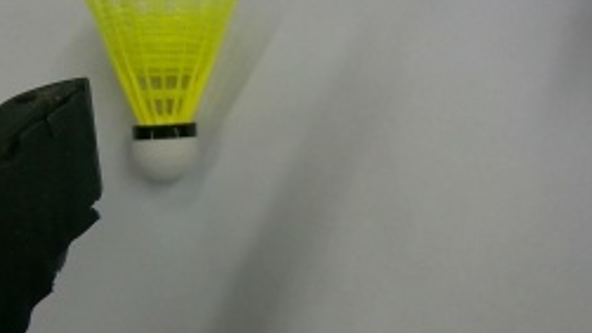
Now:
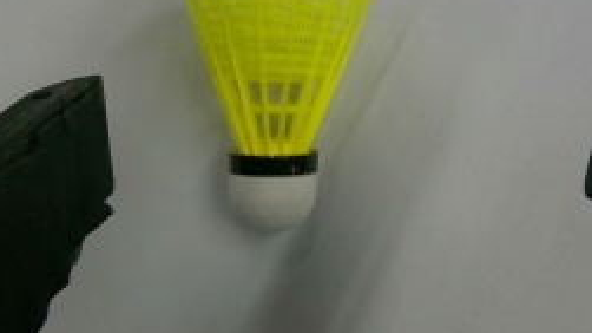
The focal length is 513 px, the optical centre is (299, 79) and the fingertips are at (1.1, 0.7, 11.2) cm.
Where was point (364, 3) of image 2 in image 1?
[220, 16]
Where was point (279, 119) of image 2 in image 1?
[162, 99]
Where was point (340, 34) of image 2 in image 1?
[200, 38]
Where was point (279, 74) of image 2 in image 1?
[157, 68]
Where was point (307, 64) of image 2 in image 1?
[177, 60]
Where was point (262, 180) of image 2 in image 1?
[154, 142]
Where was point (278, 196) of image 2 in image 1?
[166, 153]
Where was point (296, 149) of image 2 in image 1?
[176, 120]
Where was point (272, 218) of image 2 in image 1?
[162, 169]
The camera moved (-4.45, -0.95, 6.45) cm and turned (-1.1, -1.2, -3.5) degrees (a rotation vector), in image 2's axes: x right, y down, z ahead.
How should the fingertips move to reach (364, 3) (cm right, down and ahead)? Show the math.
Match in image 1: (220, 16)
Lens distortion: small
Without the rotation = (220, 16) rotated by (1.1, 1.2, 3.5) degrees = (235, 2)
Parallax in x = 235 - 364 = -129 px
Pixels from centre = 235 - 299 = -64 px
Depth = (focal length × move right - pixels from centre × move ahead) / parallax = (513 × (-4.45) - (-64) × 6.45) / (-129) = (-2282.85 - (-412.8)) / (-129) = -1870.05 / (-129) = 14.5 cm
Right of the camera = (x - centre x) × depth / focal length = (364 - 299) × 14.5 / 513 = 1.8 cm
Down from the camera = (y - centre y) × depth / focal length = (3 - 79) × 14.5 / 513 = -2.1 cm
From the fingertips = (right, down, depth) - fingertips = (1.8, -2.1, 14.5) - (1.1, 0.7, 11.2) = (0.7, -2.8, 3.3) cm
Would closing now pinch that exact spot? no
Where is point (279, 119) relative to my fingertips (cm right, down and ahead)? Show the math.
Match in image 1: (162, 99)
Lens distortion: small
Without the rotation = (162, 99) rotated by (1.1, 1.2, 3.5) degrees = (173, 81)
Parallax in x = 173 - 279 = -106 px
Pixels from centre = 173 - 299 = -126 px
Depth = (focal length × move right - pixels from centre × move ahead) / parallax = (513 × (-4.45) - (-126) × 6.45) / (-106) = (-2282.85 - (-812.7)) / (-106) = -1470.15 / (-106) = 13.9 cm
Right of the camera = (x - centre x) × depth / focal length = (279 - 299) × 13.9 / 513 = -0.5 cm
Down from the camera = (y - centre y) × depth / focal length = (119 - 79) × 13.9 / 513 = 1.1 cm
From the fingertips = (right, down, depth) - fingertips = (-0.5, 1.1, 13.9) - (1.1, 0.7, 11.2) = (-1.6, 0.4, 2.7) cm
Would closing now pinch that exact spot? no
